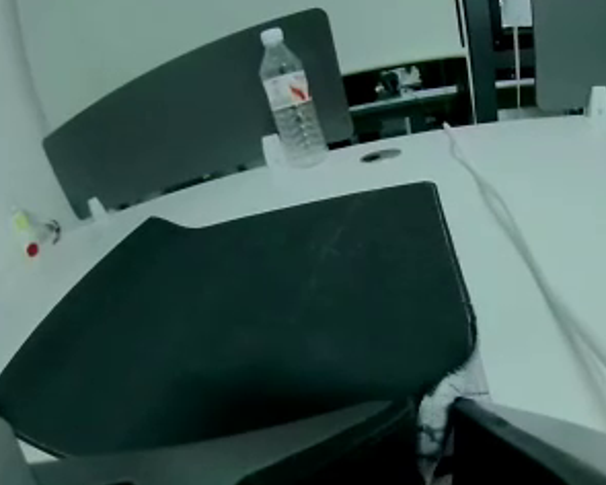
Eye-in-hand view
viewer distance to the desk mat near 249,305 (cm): 23.0
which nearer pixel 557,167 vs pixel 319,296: pixel 319,296
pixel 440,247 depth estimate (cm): 21.2
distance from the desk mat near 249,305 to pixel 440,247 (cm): 14.4
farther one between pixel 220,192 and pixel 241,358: pixel 220,192
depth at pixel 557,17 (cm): 33.5
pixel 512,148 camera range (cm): 33.9
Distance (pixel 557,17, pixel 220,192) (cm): 66.2
